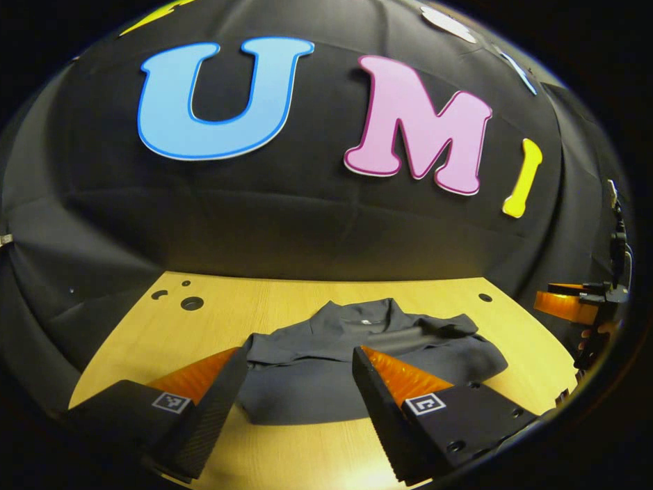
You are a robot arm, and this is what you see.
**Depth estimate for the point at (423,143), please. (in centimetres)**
Around 37.5 cm

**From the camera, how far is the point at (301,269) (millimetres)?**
Around 540 mm

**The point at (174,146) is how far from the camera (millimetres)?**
Around 295 mm

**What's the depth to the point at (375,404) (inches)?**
Around 3.5 in

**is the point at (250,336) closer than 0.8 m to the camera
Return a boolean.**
True

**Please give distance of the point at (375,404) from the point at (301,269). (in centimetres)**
Around 46.1 cm

